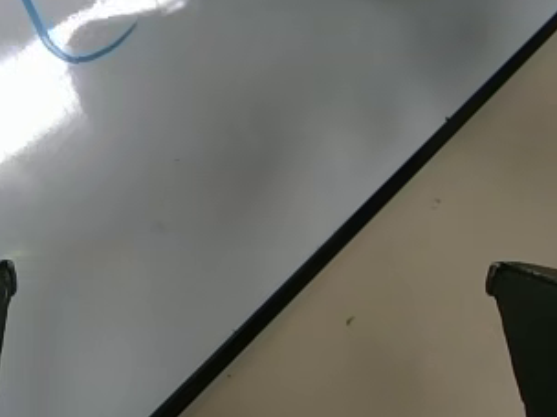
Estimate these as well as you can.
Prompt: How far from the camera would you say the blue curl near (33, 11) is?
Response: approximately 158 mm

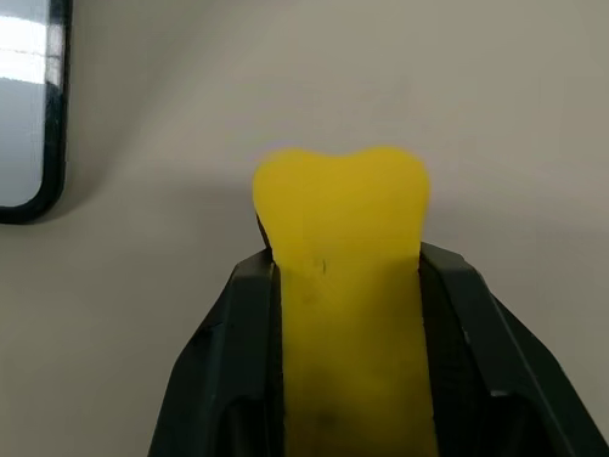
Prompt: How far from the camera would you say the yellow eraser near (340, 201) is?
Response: approximately 93 mm

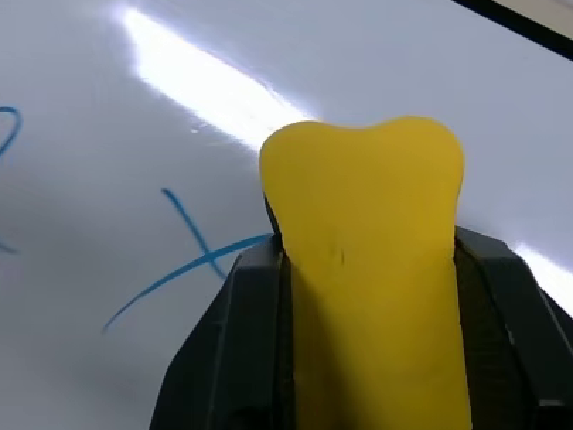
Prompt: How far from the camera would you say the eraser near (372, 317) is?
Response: approximately 85 mm

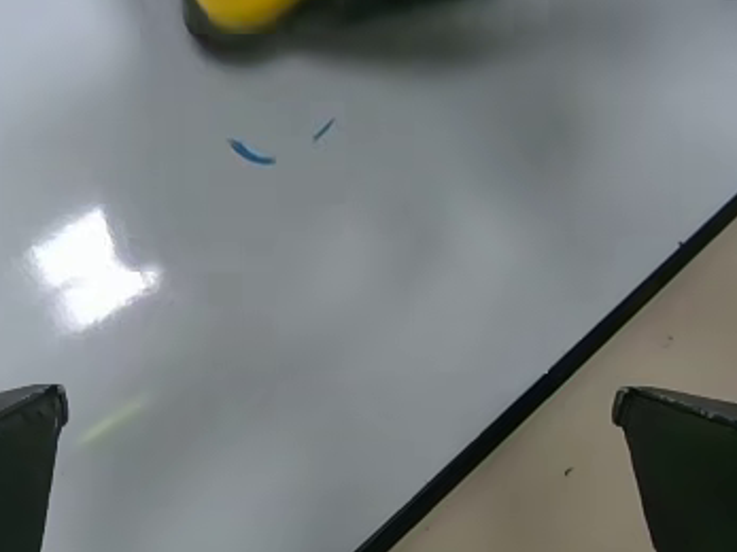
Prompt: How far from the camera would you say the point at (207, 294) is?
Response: approximately 158 mm

